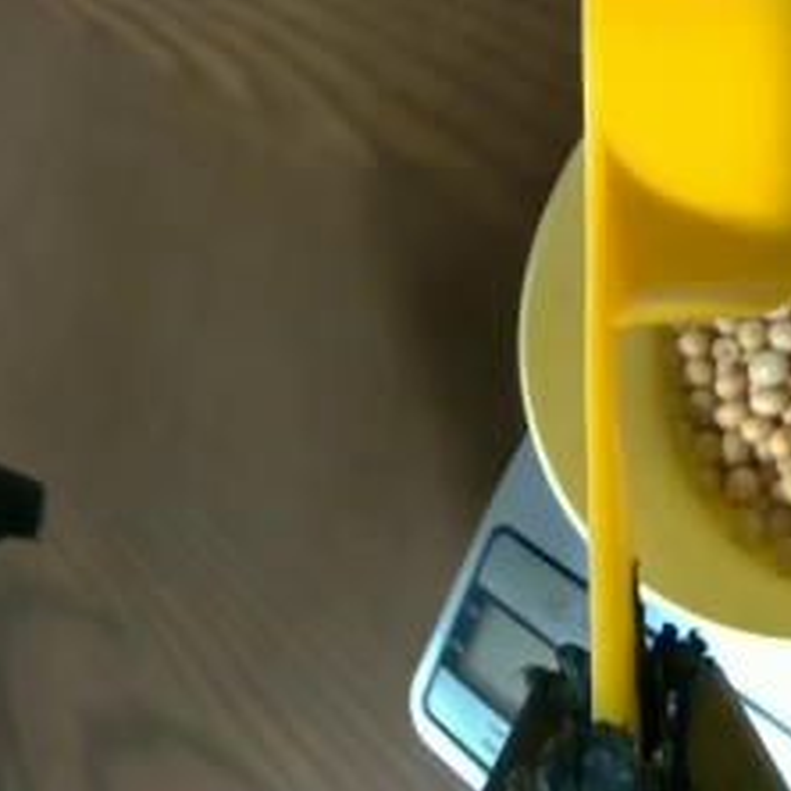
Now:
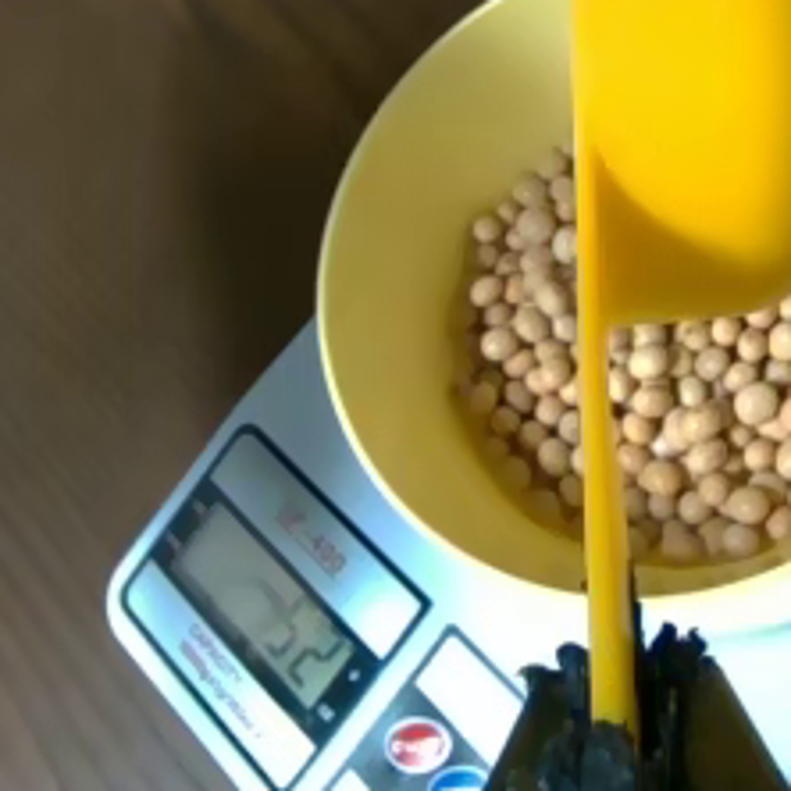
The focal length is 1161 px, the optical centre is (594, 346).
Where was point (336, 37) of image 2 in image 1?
[507, 144]
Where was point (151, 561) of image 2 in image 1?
[442, 666]
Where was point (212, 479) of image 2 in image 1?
[479, 582]
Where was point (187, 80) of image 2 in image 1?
[386, 217]
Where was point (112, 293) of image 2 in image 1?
[361, 427]
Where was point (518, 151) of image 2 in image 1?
hidden
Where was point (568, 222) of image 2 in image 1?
hidden
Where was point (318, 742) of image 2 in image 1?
out of view
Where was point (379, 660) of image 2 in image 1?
hidden
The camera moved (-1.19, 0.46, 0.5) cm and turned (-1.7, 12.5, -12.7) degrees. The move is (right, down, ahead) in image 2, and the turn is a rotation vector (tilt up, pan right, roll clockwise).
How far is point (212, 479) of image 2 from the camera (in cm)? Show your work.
Same point in image 1: (479, 582)
Lens distortion: small
Corrected for the turn = (479, 582) rotated by (1.7, -12.5, 12.7) degrees = (168, 496)
Disparity in x = 168 - 212 = -44 px
Pixels from centre = 168 - 594 = -426 px
Depth = (focal length * move right - pixels from centre * move ahead) / disparity = (1161 * (-1.19) - (-426) * 0.5) / (-44) = (-1381.59 - (-213)) / (-44) = -1168.59 / (-44) = 26.6 cm
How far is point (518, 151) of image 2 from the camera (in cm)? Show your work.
Same point in image 1: hidden, so can't triangulate
Depth ~ 23.6 cm
